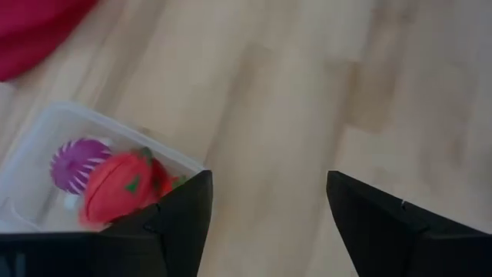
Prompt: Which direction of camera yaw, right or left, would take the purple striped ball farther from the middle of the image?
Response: right

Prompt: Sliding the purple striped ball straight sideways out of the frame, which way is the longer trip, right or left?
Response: right

